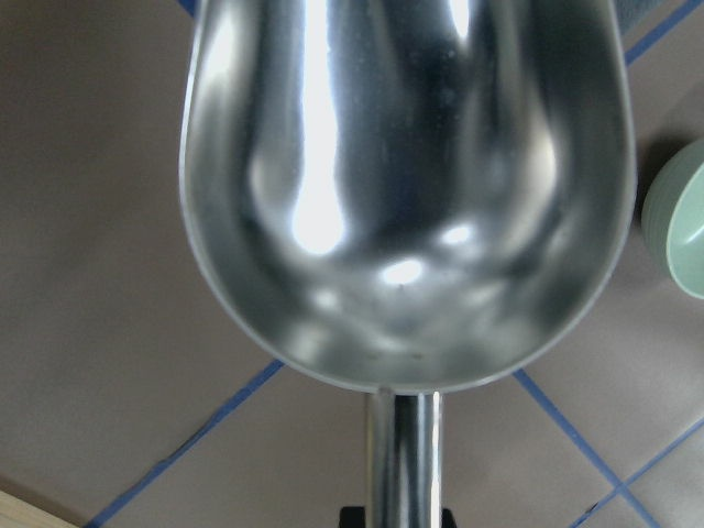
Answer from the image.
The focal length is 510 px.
pixel (432, 353) camera distance: 13.1 cm
real distance pixel (450, 163) to pixel (581, 110): 4.3 cm
pixel (147, 95) vs pixel (688, 491) nearer camera: pixel (147, 95)
nearer of pixel (450, 163) and pixel (39, 404): pixel (450, 163)
depth reading for pixel (581, 110): 14.9 cm
